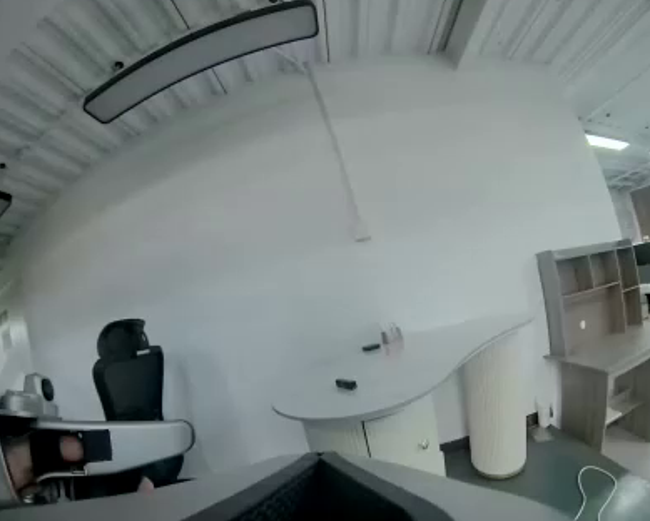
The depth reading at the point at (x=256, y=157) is 146 centimeters.
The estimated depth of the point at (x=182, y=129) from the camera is 156 centimeters.
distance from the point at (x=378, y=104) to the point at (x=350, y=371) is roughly 151 centimeters
